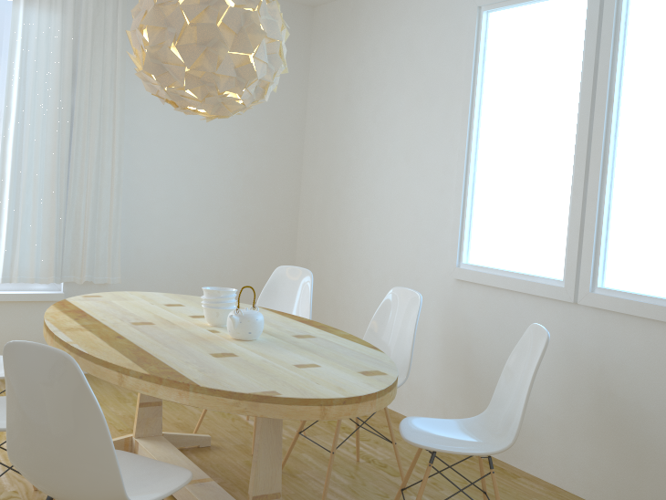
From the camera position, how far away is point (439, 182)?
4719 millimetres

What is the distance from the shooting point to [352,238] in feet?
18.1

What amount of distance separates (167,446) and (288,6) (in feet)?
11.4

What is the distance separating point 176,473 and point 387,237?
2.95 metres

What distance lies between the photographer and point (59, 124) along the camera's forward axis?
16.8ft

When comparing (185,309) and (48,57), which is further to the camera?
(48,57)

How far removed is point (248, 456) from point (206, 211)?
2.23 metres

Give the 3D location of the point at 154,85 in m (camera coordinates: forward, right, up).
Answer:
(3.15, -0.69, 0.64)

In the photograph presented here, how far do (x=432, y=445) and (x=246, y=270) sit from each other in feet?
10.8

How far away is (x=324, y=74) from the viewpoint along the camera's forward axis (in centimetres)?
590

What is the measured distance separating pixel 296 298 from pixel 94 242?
1614mm

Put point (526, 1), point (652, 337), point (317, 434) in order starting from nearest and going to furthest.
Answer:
point (652, 337) < point (526, 1) < point (317, 434)

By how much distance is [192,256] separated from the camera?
18.9 feet

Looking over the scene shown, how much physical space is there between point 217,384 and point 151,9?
4.77ft

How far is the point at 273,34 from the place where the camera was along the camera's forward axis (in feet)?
10.2

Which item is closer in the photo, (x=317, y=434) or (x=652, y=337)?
(x=652, y=337)

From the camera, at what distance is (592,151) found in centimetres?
368

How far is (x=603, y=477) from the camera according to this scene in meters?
3.66

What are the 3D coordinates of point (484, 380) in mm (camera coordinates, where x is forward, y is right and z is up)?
(4349, 819, -700)

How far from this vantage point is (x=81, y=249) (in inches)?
207

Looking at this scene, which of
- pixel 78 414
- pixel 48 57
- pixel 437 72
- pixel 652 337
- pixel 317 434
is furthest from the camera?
pixel 48 57

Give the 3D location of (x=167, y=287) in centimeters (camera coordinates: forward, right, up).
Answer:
(569, -115, -26)

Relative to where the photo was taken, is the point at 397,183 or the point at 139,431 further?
the point at 397,183
